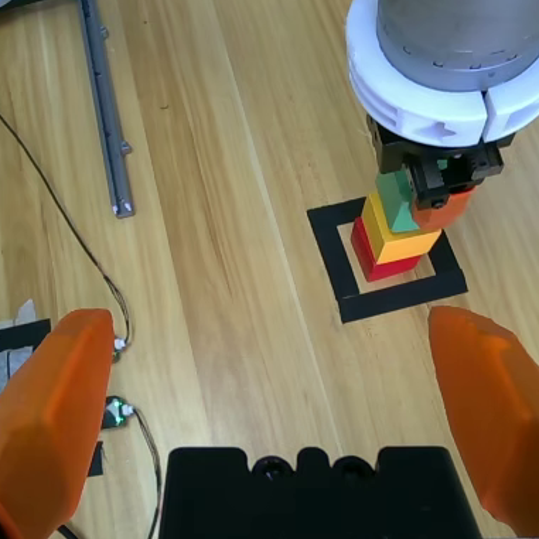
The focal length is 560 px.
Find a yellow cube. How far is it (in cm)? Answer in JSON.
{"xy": [389, 245], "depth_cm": 37.4}
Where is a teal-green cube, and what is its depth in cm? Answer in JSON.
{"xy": [393, 186], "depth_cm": 32.1}
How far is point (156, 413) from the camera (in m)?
0.424
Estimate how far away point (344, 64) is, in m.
0.508
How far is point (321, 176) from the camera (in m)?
0.474
